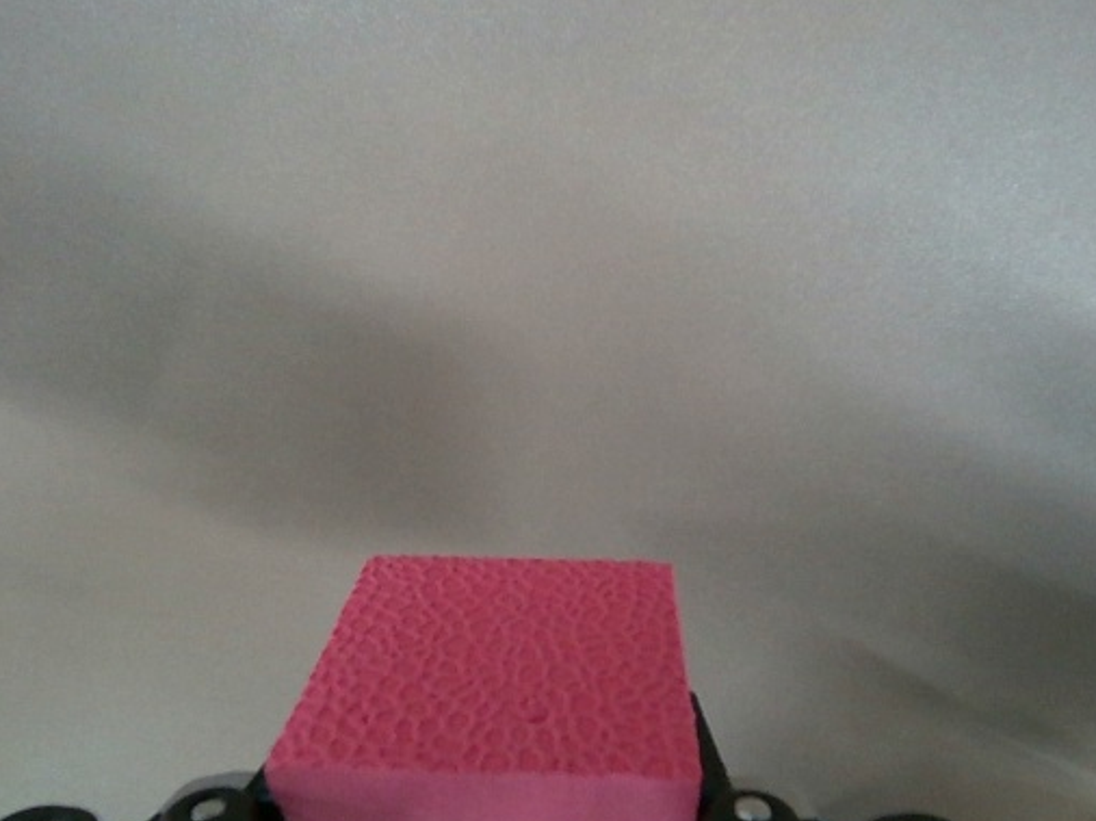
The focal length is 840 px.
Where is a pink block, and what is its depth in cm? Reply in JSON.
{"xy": [481, 767], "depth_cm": 11.0}
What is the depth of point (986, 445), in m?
0.259
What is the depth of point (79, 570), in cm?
28.9
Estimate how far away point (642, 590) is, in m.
0.150
